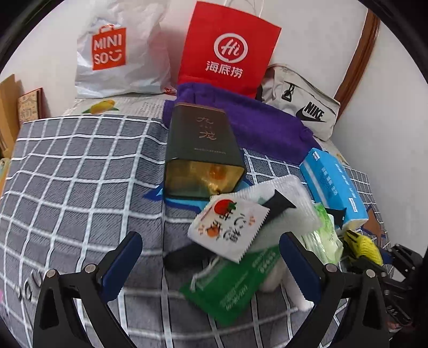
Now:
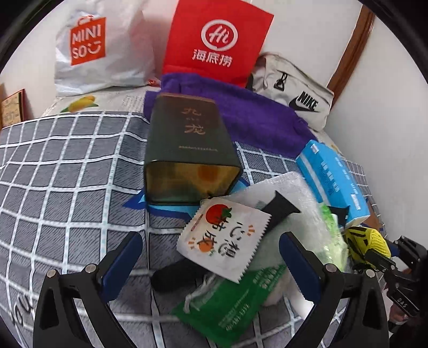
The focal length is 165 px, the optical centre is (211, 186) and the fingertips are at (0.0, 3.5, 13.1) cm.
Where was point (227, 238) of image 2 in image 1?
[231, 226]
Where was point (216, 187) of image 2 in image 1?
[224, 185]
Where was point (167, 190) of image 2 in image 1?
[182, 186]
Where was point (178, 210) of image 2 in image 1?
[190, 203]
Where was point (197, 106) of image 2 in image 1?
[210, 116]
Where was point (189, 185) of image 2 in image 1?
[201, 183]
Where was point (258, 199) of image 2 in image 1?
[259, 195]
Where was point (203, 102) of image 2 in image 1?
[215, 112]
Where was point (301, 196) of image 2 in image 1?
[298, 195]
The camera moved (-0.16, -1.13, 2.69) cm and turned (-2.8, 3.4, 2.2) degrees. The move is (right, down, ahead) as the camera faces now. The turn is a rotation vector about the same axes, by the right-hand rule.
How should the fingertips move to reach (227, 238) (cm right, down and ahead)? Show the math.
Same point in image 1: (231, 226)
Lens distortion: small
Without the rotation = (231, 226) rotated by (2.8, -3.4, -2.2) degrees = (222, 217)
Disparity in y = 217 - 238 = -21 px
Pixels from centre = 217 - 186 = 31 px
Depth = (focal length * move down - pixels from centre * move ahead) / disparity = (165 * (-1.13) - 31 * 2.69) / (-21) = (-186.45 - 83.39) / (-21) = -269.84 / (-21) = 12.8 cm
Right of the camera ≈ 1.3 cm
Down from the camera ≈ 4.2 cm
Offset = (right, down, depth) - fingertips = (1.3, 4.2, 12.8) - (0.0, 3.5, 13.1) = (1.3, 0.7, -0.3) cm
Would closing now pinch that exact spot? yes
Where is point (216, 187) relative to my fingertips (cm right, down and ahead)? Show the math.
Same point in image 1: (224, 185)
Lens distortion: too large to triangulate
Depth ≈ 14.9 cm
Right of the camera = (x - centre x) * depth / focal length = (216 - 211) * 14.9 / 165 = 0.5 cm
Down from the camera = (y - centre y) * depth / focal length = (187 - 186) * 14.9 / 165 = 0.1 cm
Offset = (right, down, depth) - fingertips = (0.5, 0.1, 14.9) - (0.0, 3.5, 13.1) = (0.5, -3.4, 1.8) cm
Would closing now pinch that exact spot? no
